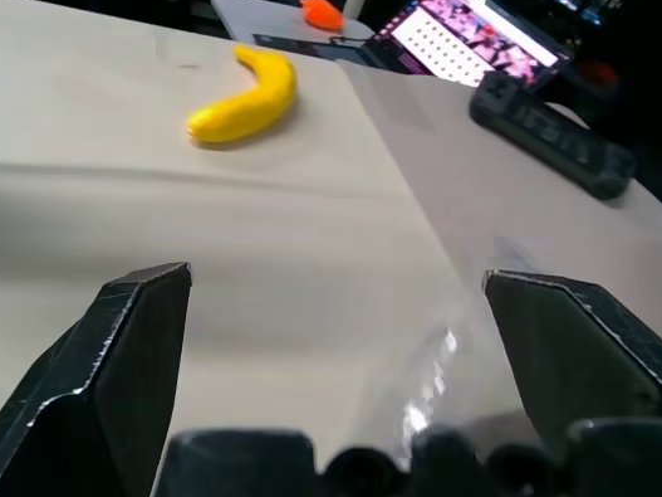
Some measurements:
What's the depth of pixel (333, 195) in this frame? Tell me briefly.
The camera is 0.389 metres from pixel (333, 195).
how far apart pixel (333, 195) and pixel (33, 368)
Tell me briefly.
My estimate is 0.336 metres.
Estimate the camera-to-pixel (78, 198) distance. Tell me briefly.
Close to 0.292 metres.
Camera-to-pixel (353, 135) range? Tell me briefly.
Looks like 0.467 metres.
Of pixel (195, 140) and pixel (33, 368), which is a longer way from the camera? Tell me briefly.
Pixel (195, 140).
